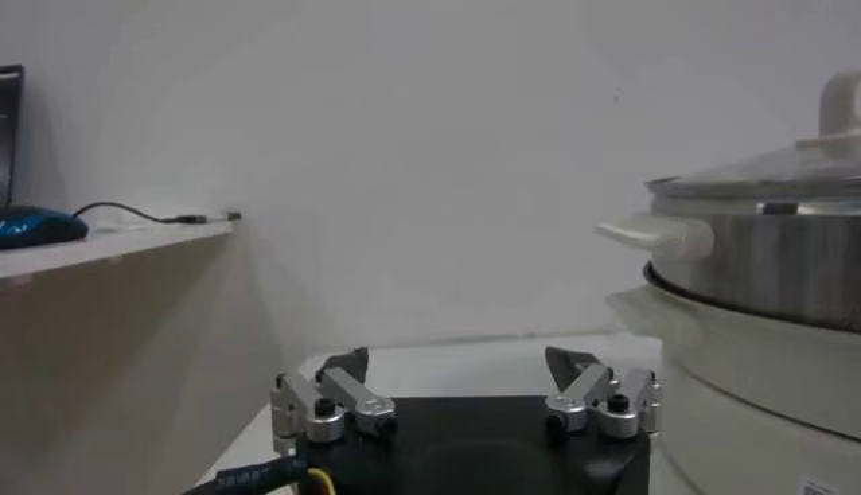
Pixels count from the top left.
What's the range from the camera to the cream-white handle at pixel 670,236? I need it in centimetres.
26.9 centimetres
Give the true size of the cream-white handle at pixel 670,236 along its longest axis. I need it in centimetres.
8.3 centimetres
